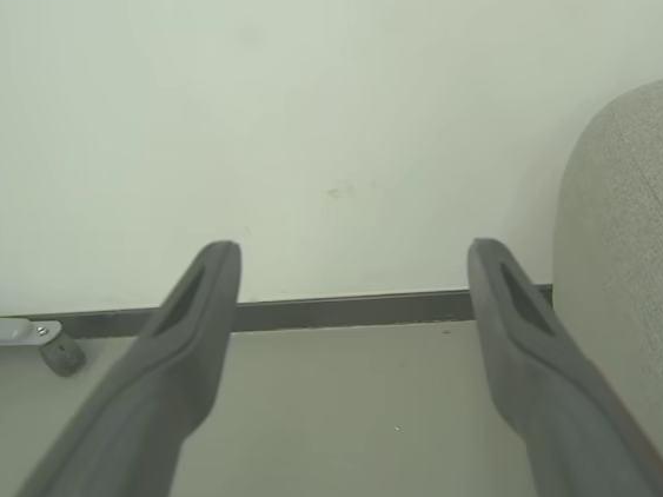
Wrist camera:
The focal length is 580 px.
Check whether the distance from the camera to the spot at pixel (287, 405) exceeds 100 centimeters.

No.

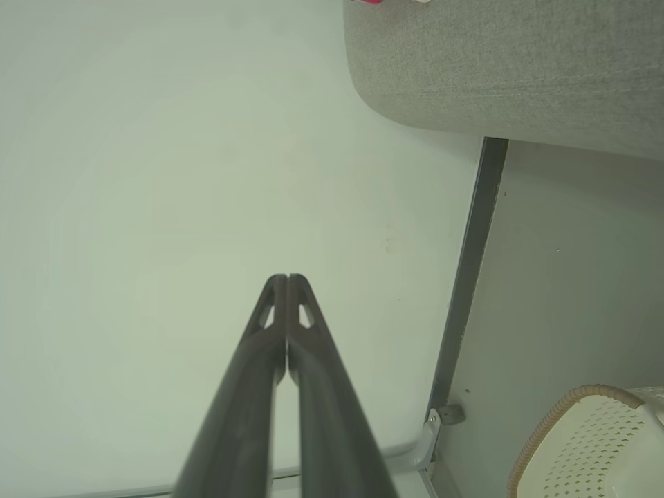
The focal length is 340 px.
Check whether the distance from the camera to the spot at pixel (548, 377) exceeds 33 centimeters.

Yes.

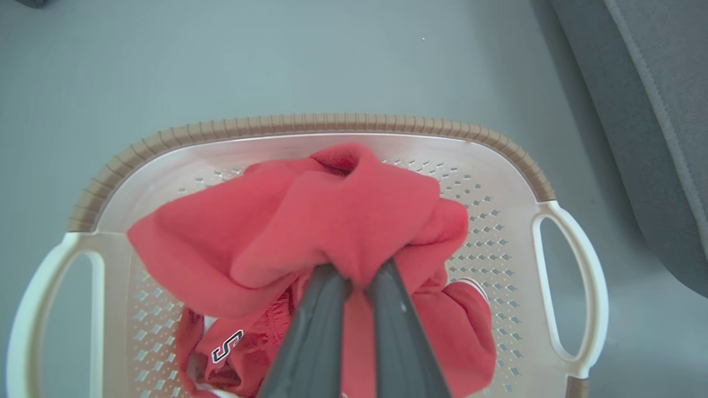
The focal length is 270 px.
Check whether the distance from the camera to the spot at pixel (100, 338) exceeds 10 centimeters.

Yes.

